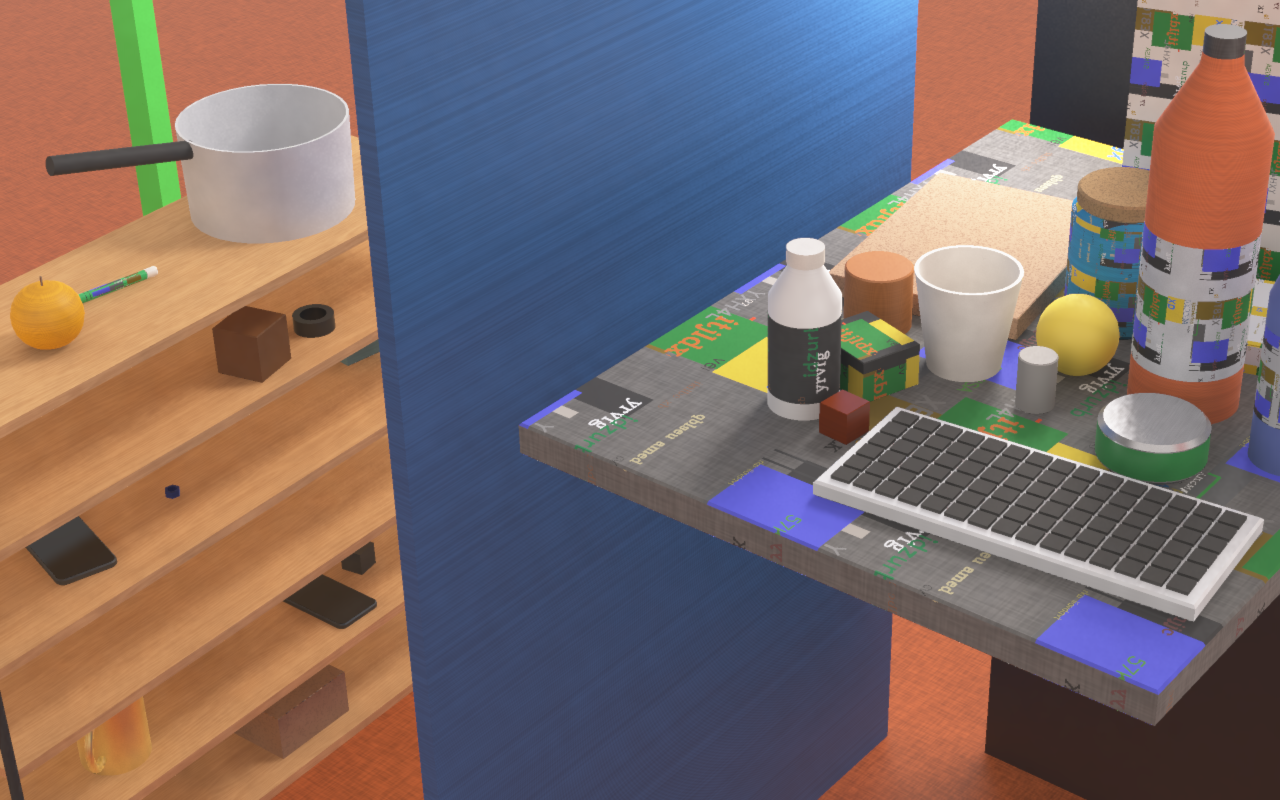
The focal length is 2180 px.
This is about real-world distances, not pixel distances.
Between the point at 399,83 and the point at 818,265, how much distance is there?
0.355 meters

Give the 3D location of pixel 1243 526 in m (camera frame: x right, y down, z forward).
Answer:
(0.434, 0.091, 1.567)

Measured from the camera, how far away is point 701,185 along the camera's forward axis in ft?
6.762

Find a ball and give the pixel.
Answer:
(1079, 333)

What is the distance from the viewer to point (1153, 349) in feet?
5.567

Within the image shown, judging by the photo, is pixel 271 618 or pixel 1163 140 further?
pixel 271 618

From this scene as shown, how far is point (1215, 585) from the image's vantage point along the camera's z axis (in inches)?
59.57

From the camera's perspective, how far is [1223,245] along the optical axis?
5.356 feet

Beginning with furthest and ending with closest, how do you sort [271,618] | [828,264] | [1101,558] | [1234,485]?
1. [271,618]
2. [828,264]
3. [1234,485]
4. [1101,558]

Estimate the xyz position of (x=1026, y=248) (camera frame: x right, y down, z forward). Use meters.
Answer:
(0.344, -0.135, 1.939)

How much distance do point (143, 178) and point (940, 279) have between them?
1.815 meters

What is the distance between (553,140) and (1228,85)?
0.574m

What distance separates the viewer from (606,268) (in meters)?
1.984

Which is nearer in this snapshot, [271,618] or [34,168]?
[271,618]

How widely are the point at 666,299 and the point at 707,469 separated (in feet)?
1.398

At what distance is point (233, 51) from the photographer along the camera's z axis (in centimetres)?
485.6

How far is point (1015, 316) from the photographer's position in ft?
6.009

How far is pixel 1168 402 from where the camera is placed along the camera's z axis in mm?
1677

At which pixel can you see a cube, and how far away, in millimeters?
[844,417], 1690 millimeters
